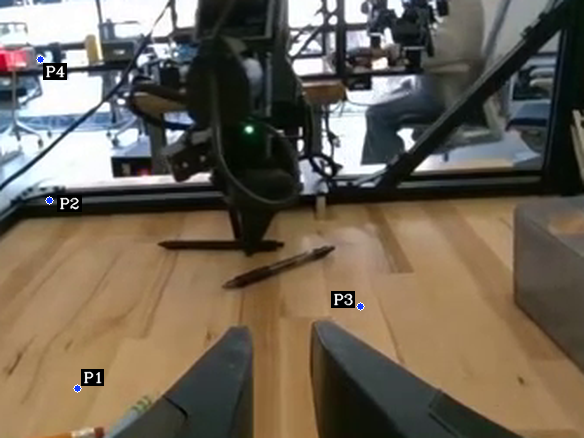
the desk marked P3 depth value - 49.7cm
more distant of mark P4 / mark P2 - mark P4
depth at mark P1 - 39.0cm
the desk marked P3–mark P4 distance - 364.7cm
